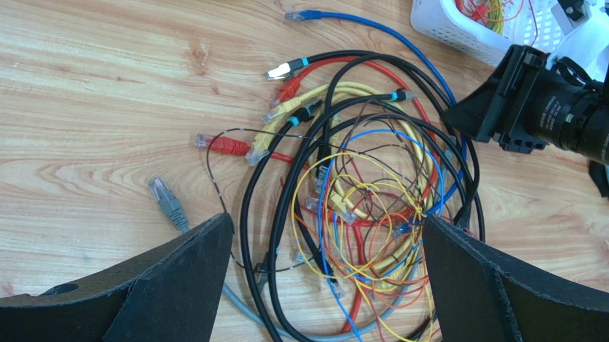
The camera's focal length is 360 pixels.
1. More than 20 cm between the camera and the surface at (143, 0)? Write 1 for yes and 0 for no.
1
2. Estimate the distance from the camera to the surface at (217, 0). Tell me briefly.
Looks like 35.7 cm.
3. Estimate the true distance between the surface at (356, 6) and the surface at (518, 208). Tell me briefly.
It's about 33.4 cm.
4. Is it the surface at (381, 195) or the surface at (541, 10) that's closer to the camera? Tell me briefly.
The surface at (381, 195) is closest.
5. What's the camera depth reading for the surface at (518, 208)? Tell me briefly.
I'd say 46.0 cm.
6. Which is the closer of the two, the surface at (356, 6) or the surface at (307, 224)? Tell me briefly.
It's the surface at (307, 224).
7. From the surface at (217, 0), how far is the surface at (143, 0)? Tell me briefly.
Close to 6.6 cm.
